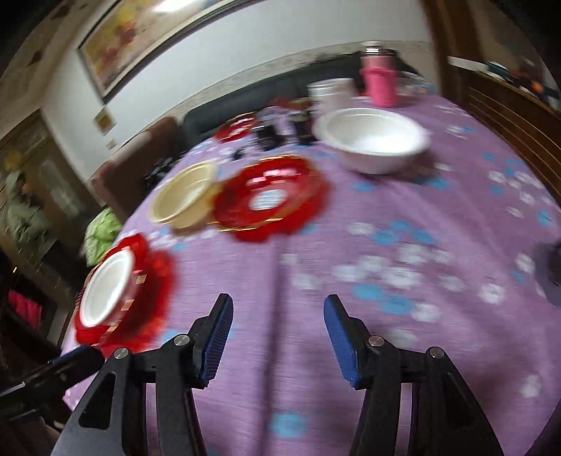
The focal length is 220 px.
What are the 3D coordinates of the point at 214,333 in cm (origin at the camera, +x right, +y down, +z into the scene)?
(-2.8, 4.1, 8.8)

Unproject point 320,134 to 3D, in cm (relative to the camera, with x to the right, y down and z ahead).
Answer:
(5.6, -13.7, 24.7)

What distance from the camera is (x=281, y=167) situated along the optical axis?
320 mm

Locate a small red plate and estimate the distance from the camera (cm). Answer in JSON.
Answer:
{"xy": [270, 198], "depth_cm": 30.3}

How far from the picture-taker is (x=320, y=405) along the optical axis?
0.12m

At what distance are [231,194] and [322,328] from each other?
24.6 centimetres

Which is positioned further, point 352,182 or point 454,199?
point 352,182

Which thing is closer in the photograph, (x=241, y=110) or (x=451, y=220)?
(x=451, y=220)

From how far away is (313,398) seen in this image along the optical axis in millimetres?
124

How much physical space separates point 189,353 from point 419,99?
720 mm

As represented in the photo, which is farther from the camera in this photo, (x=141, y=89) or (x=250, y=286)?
(x=141, y=89)

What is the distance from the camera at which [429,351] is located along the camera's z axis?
6.4 cm

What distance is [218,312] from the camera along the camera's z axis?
103mm

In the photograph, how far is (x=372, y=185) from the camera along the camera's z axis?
252 millimetres

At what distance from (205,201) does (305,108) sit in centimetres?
25.4

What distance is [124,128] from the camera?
5.602ft

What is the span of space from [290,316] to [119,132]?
8.999 feet

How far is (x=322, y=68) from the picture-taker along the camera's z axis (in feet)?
3.59

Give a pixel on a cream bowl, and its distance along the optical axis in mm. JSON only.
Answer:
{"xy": [182, 195], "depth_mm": 393}

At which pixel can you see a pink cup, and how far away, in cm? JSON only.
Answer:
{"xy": [380, 84], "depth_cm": 37.5}

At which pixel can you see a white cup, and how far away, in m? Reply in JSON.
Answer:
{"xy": [330, 93], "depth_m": 0.337}
